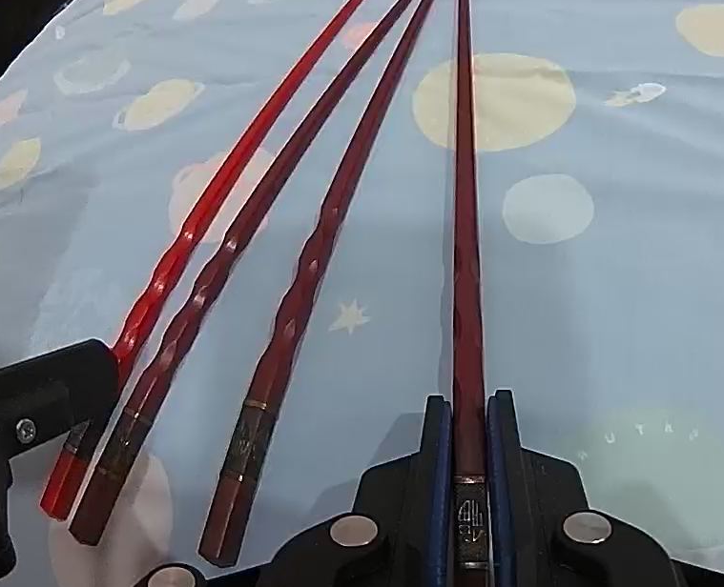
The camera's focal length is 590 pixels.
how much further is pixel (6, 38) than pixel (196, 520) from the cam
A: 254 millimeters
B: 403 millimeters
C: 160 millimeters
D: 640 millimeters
B
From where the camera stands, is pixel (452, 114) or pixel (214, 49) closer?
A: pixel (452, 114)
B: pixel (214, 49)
A
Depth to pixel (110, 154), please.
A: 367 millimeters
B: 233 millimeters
B
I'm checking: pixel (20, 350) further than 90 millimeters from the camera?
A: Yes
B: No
A
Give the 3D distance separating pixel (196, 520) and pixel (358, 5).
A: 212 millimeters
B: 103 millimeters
A
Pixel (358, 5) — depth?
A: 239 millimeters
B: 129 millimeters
A
